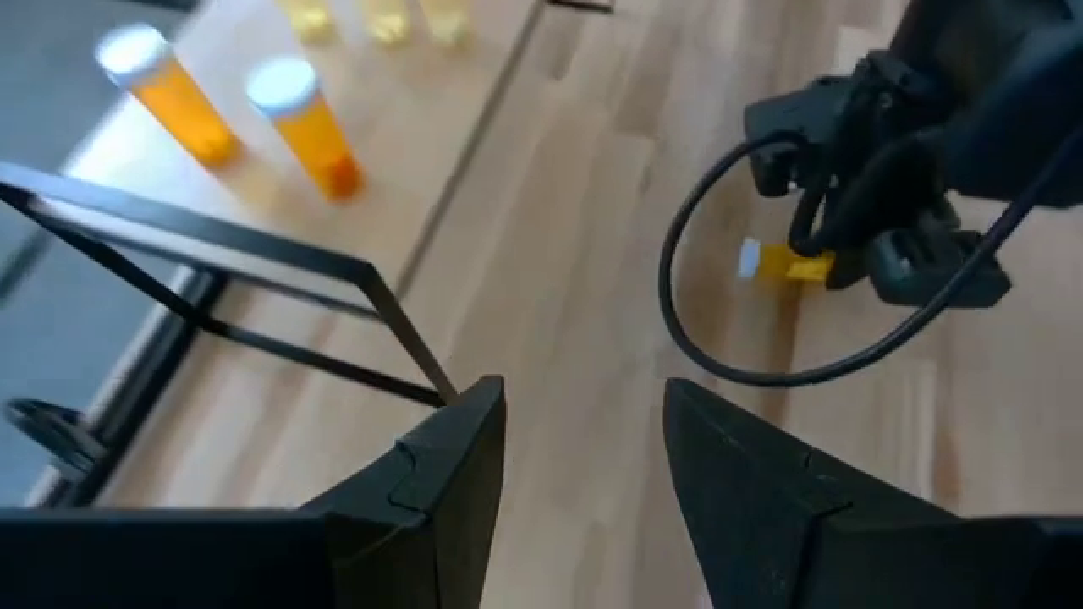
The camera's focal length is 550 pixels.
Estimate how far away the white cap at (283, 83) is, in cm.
21.7
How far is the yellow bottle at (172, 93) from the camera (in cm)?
23.3
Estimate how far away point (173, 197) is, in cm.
26.2
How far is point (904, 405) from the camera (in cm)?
34.7
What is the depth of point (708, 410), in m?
0.089
